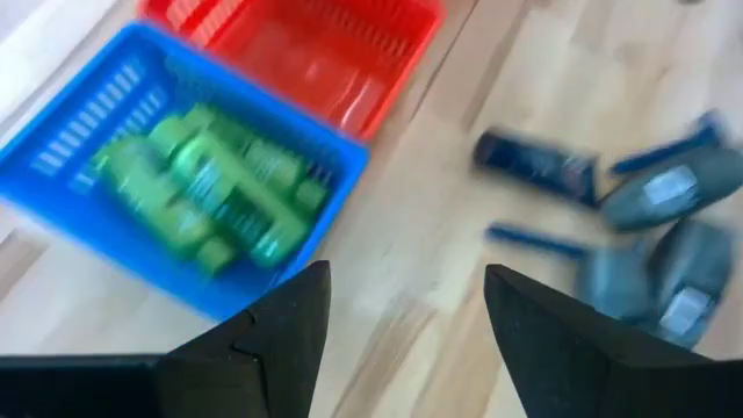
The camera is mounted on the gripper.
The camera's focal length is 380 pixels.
How far do the fingertips need to slide left or right to match up with the blue basket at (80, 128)?
A) 6.9in to the left
B) 6.9in to the right
A) 6.9in to the left
Based on the wrist camera, what up or down move of the end effector aligns it with the blue basket?
A) 1.1in down
B) 1.1in up
B) 1.1in up
How far is the blue basket from where the picture was taken?
A) 8.1in
B) 4.1in
A) 8.1in
